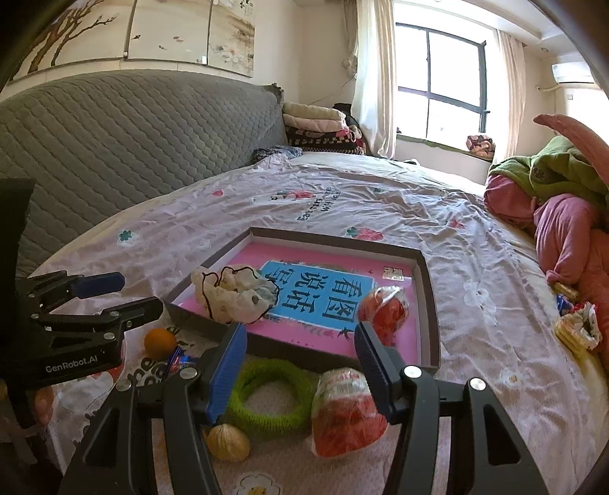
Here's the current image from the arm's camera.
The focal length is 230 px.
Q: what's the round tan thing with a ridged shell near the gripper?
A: looks like a walnut
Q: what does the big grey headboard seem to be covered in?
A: quilted fabric
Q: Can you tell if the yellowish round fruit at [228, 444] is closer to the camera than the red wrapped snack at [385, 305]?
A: Yep.
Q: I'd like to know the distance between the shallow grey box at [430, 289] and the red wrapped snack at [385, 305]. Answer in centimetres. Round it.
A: 10 centimeters.
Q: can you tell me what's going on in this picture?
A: a robot gripper is over a bed with a shallow pink-lined box and some small items on it, with folded bedding and a bright window behind.
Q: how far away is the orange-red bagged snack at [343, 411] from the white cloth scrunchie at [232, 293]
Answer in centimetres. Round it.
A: 16 centimeters.
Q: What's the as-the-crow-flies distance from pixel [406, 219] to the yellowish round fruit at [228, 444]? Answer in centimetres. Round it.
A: 56 centimeters.
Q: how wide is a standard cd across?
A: a standard cd is about 12 centimetres across.
